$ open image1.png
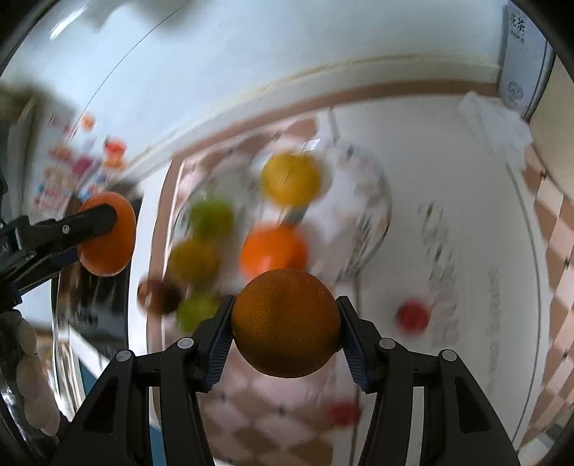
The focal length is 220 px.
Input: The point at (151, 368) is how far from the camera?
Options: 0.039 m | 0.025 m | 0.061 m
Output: 0.061 m
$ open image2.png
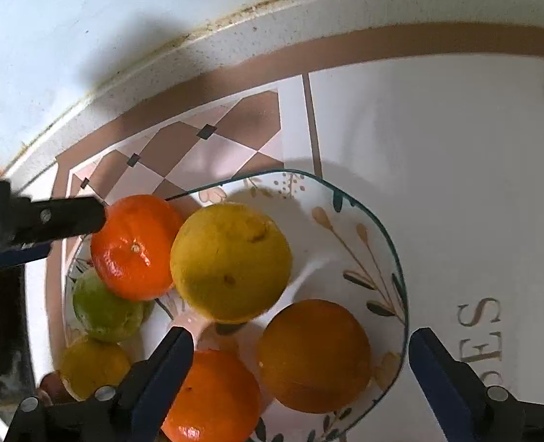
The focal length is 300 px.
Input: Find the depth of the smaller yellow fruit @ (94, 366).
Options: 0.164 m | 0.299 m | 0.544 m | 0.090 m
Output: 0.164 m
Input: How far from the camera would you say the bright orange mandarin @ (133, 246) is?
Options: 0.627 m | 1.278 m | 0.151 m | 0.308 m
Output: 0.151 m
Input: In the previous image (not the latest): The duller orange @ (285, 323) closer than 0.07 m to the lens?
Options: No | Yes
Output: No
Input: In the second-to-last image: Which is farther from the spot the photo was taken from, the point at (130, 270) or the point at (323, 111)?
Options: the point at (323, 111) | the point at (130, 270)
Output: the point at (130, 270)
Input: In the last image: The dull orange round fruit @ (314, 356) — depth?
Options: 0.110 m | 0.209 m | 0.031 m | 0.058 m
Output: 0.110 m
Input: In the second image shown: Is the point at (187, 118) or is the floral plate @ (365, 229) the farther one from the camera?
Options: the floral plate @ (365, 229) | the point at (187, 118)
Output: the point at (187, 118)
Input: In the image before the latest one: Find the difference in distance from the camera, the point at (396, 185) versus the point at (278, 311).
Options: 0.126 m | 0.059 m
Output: 0.126 m
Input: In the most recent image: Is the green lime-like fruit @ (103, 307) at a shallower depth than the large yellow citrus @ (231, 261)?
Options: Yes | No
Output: No
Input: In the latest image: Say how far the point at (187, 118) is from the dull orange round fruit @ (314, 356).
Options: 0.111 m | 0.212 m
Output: 0.212 m
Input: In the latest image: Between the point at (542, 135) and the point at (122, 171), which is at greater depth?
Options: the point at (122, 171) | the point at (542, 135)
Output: the point at (122, 171)
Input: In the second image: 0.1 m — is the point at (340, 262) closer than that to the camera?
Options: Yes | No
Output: No
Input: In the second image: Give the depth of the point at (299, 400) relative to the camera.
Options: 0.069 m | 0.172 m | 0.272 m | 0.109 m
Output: 0.109 m
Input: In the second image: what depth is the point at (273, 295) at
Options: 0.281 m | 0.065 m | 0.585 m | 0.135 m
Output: 0.135 m
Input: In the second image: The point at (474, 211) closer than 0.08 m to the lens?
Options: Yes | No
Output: No
